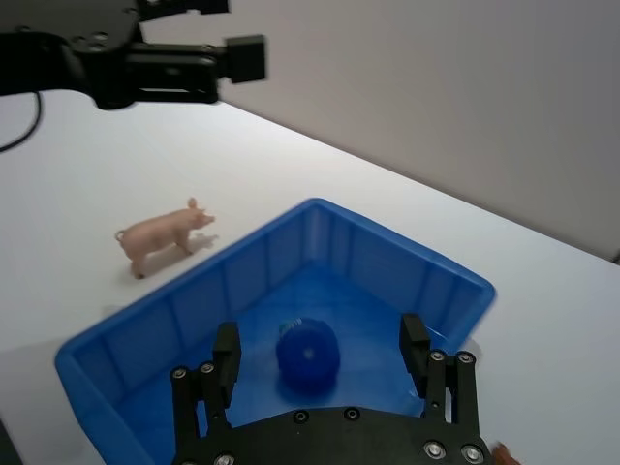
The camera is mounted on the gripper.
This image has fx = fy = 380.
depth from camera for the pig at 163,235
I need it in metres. Roughly 0.357 metres from the viewpoint.
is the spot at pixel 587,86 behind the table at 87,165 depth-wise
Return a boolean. False
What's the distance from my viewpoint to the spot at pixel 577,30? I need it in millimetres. Depth: 357 millimetres.
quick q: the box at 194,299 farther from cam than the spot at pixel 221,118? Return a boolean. False
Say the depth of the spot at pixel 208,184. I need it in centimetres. Around 51.0 centimetres.
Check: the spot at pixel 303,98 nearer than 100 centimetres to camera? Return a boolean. True
